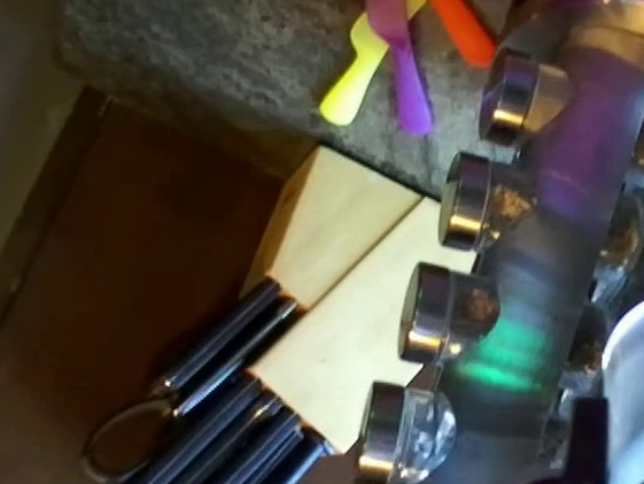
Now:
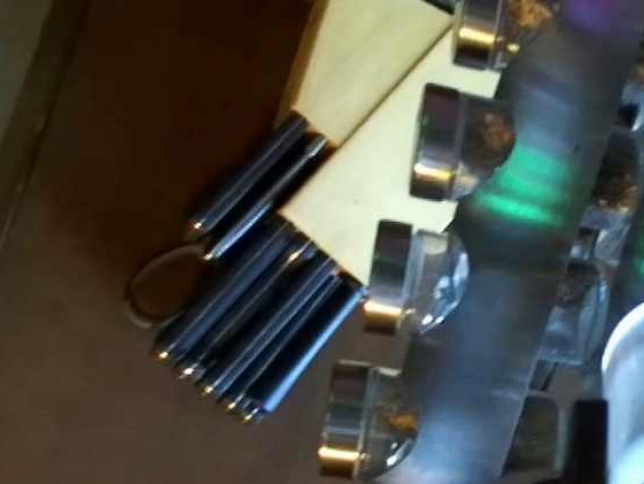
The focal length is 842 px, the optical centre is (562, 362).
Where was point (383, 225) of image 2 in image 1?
[377, 386]
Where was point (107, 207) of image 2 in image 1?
[72, 364]
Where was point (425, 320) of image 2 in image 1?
[409, 474]
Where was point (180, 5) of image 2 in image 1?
[160, 178]
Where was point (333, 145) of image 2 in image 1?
[304, 308]
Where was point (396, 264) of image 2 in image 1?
[389, 422]
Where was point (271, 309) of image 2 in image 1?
[234, 464]
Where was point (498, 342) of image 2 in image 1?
out of view
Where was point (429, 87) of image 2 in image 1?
[422, 266]
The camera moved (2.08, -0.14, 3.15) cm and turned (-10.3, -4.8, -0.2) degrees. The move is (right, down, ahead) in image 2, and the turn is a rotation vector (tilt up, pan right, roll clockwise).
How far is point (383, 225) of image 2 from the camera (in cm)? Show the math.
Same point in image 1: (377, 386)
Lens distortion: small
With the camera's turn undone = (377, 386) rotated by (10.3, 4.8, 0.2) degrees = (449, 234)
Parallax in x = 449 − 383 = 66 px
Pixels from centre = 449 − 562 = -113 px
Depth = (focal length × move right − pixels from centre × move ahead) ÷ parallax = (842 × 2.08 − (-113) × 3.15) ÷ 66 = (1751.36 − (-355.95)) ÷ 66 = 2107.31 ÷ 66 = 31.9 cm
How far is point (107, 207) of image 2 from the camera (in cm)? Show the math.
Same point in image 1: (72, 364)
Lens distortion: small
With the camera's turn undone = (72, 364) rotated by (10.3, 4.8, 0.2) degrees = (156, 213)
Parallax in x = 156 − 107 = 49 px
Pixels from centre = 156 − 562 = -406 px
Depth = (focal length × move right − pixels from centre × move ahead) ÷ parallax = (842 × 2.08 − (-406) × 3.15) ÷ 49 = (1751.36 − (-1278.9)) ÷ 49 = 3030.26 ÷ 49 = 61.8 cm
